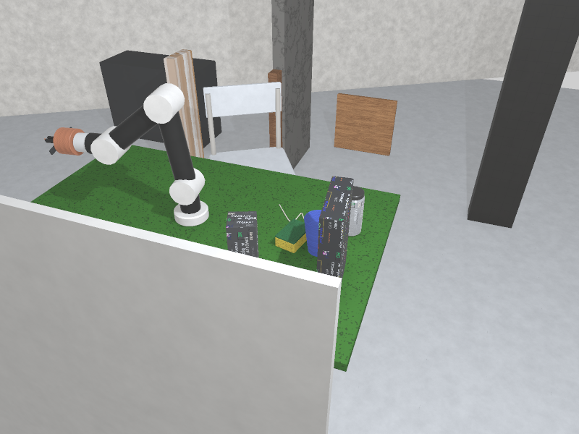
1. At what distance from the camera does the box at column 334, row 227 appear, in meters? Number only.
1.03
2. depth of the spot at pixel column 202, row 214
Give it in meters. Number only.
1.46
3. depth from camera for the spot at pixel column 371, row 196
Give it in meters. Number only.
1.61
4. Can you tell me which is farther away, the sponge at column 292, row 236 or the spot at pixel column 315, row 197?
spot at pixel column 315, row 197
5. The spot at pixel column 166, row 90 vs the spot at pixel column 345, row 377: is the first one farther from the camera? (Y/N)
N
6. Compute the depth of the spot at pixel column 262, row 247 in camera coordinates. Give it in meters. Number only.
1.38
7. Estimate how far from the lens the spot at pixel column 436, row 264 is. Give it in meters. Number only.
2.58
